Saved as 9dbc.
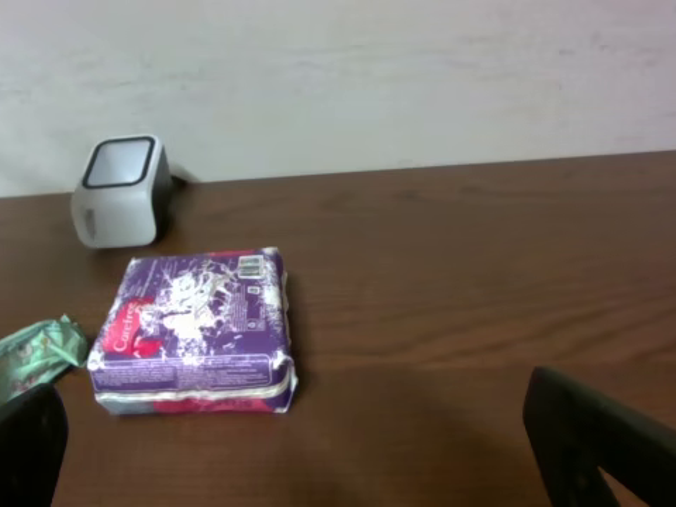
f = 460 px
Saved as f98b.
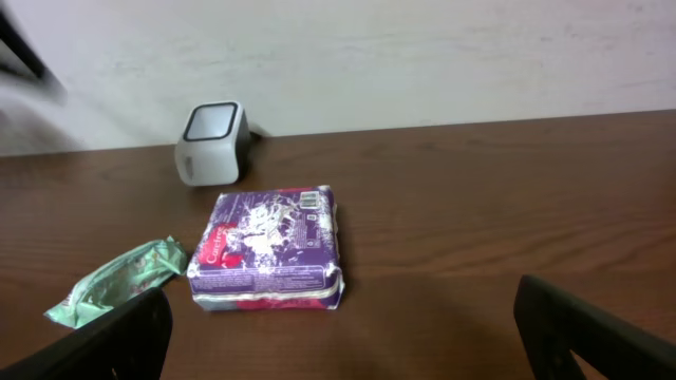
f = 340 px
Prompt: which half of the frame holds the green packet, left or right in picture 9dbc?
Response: left

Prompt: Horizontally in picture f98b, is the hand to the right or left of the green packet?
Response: right

